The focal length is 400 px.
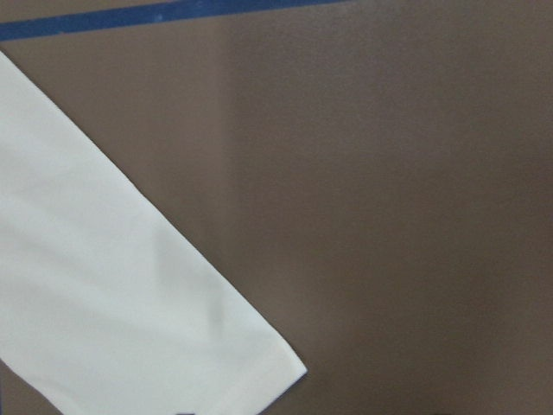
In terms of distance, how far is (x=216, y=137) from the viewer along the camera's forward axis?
0.208 meters

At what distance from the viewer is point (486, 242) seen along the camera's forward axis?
7.52 inches

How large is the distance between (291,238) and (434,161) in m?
0.079

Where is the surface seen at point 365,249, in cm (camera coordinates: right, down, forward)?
(4.4, 2.1, 19.9)

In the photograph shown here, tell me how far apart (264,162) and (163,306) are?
93mm

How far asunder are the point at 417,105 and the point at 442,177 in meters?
0.037

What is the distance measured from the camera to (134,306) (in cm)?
21.4

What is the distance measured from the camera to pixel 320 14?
0.200 m

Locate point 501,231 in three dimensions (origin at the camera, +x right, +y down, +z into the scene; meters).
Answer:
(0.107, 0.012, 0.190)

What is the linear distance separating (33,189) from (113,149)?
2.04 inches

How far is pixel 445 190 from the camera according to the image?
19.3cm

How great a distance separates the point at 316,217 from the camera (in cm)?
20.2

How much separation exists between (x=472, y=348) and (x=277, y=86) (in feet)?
0.524

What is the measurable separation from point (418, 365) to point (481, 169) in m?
0.099

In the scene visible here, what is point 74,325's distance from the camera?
0.219 metres

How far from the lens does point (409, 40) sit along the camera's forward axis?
0.194m

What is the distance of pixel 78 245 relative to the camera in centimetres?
21.8

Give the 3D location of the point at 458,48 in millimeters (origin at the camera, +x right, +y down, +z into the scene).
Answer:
(86, -75, 191)
